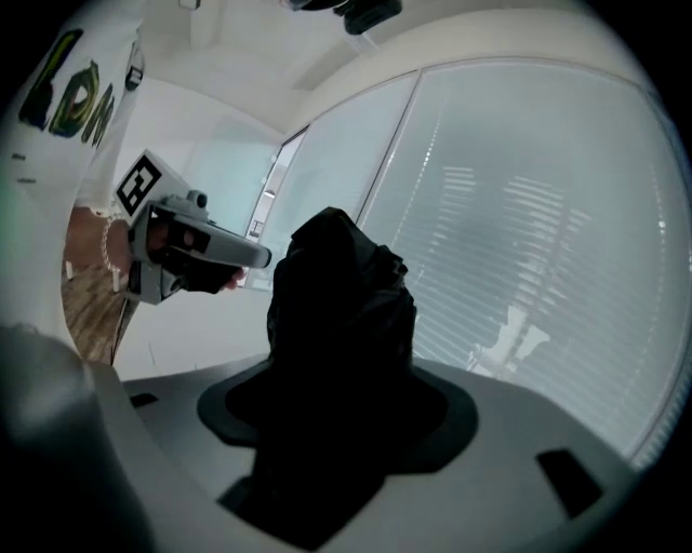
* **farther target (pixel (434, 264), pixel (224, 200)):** pixel (224, 200)
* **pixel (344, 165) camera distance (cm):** 71
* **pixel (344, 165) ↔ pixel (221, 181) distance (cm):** 187
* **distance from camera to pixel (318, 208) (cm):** 80
